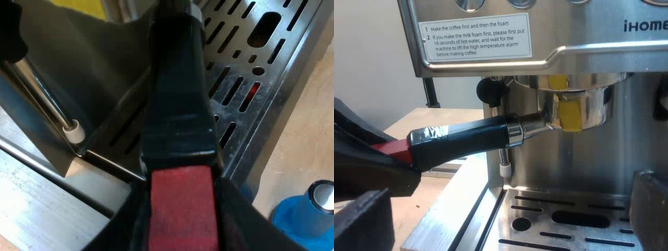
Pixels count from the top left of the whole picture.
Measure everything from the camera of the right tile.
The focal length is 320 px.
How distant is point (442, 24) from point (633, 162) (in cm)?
22.9

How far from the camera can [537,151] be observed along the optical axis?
0.344 meters

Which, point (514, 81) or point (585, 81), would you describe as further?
point (514, 81)

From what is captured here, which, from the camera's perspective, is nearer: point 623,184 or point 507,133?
point 507,133

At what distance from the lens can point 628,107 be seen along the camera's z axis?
297 millimetres

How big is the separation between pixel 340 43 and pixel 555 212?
4.425 ft

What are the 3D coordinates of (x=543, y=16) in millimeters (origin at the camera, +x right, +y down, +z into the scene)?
(21, -64, 177)

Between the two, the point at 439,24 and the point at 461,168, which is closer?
the point at 439,24

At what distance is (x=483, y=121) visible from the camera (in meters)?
0.248

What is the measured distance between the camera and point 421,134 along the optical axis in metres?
0.231

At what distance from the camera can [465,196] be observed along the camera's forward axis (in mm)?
381

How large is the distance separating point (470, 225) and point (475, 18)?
221mm

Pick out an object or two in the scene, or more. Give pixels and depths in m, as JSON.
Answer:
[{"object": "espresso machine", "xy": [584, 31], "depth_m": 0.175}, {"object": "drip tray", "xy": [569, 222], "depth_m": 0.316}, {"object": "steam wand", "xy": [504, 156], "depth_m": 0.352}, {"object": "metal holder", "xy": [579, 113], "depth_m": 0.238}, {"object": "black knob", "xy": [490, 91], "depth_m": 0.318}]

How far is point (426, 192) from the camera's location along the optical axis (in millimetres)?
486

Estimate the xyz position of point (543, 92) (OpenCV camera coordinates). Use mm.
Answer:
(29, -30, 244)

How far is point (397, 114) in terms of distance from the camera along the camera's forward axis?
4.727 ft

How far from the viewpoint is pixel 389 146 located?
0.230 meters

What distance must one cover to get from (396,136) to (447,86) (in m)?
0.747
